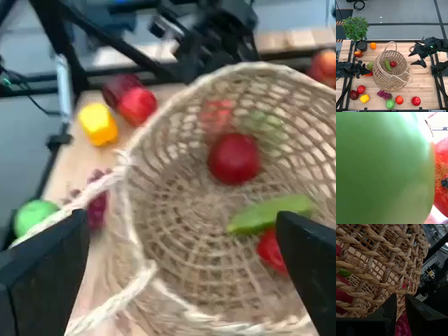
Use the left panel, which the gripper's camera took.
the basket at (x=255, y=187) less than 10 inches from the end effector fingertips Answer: No
